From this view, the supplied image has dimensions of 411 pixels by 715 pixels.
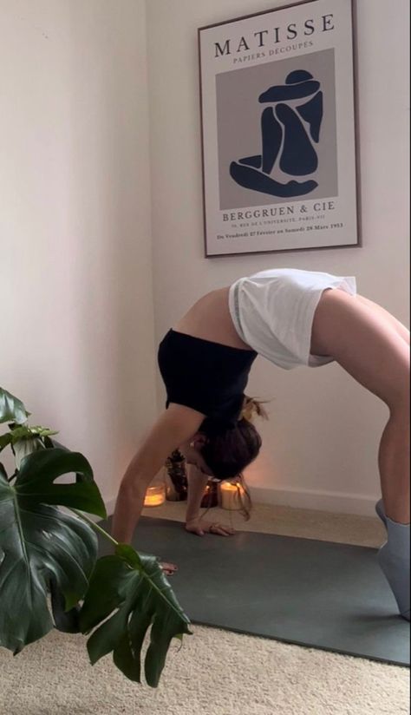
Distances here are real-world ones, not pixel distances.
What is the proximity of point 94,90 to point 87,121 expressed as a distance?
0.07m

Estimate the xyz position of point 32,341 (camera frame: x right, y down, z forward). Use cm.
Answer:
(-40, -4, 160)

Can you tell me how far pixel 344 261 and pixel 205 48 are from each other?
43 centimetres

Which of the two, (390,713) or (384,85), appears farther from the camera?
(390,713)

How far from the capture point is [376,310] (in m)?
0.78

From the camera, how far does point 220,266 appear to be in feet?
4.07

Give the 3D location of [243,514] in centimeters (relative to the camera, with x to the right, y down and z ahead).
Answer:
(9, 37, 164)

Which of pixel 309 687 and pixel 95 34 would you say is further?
pixel 95 34

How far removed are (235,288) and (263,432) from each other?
53 cm

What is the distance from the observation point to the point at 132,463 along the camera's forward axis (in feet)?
3.97

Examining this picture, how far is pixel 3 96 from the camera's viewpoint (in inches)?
61.4

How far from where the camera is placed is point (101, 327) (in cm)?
153

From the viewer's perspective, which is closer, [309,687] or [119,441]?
[309,687]

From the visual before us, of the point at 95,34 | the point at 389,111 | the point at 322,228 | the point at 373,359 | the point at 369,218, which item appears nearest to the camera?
the point at 389,111

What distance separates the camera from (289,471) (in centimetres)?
145

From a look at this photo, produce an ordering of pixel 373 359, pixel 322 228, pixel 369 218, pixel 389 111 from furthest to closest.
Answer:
1. pixel 322 228
2. pixel 369 218
3. pixel 373 359
4. pixel 389 111

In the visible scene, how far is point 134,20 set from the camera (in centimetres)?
134

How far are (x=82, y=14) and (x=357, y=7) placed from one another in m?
0.77

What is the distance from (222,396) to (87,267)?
0.56m

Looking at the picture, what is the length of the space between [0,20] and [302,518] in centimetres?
131

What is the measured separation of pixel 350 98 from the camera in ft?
3.25

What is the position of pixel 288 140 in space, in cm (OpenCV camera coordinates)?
(12, -32, 103)

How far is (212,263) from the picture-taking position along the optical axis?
125 cm
